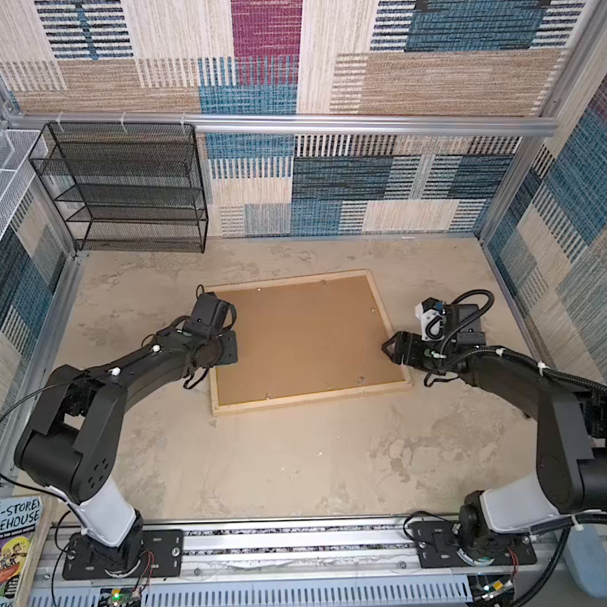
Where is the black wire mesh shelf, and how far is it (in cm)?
(115, 186), 112.4 cm
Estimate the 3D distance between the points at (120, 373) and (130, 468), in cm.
40.5
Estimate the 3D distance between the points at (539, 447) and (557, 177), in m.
0.716
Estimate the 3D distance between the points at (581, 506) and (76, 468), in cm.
53.4
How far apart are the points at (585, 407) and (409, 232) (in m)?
0.827
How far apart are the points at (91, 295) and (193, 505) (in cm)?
58.8
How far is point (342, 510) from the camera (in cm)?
79.6
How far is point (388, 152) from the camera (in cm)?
107.7
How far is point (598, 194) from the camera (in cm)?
84.9
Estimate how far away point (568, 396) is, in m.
0.479
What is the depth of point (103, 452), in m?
0.478
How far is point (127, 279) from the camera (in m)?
1.156
